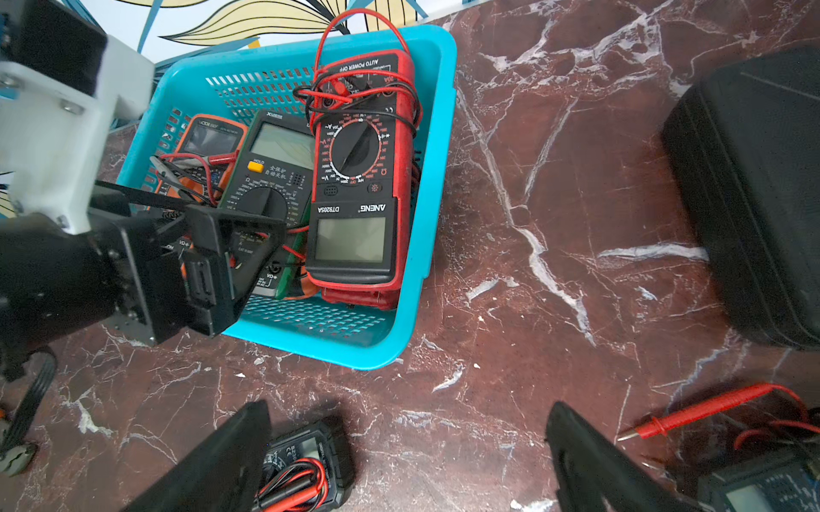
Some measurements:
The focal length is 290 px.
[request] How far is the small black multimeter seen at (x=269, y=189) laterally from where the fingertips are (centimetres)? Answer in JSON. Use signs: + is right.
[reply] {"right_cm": -12.6}
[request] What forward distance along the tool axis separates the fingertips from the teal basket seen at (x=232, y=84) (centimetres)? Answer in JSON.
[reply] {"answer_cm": 32.0}
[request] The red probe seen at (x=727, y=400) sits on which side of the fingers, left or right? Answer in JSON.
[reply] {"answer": "right"}
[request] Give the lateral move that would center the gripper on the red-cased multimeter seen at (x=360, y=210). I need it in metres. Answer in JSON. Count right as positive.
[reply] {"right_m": -0.036}
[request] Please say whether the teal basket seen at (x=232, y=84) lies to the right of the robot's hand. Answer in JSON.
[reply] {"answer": false}
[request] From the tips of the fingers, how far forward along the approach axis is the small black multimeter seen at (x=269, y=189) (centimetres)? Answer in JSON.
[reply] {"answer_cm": 19.9}
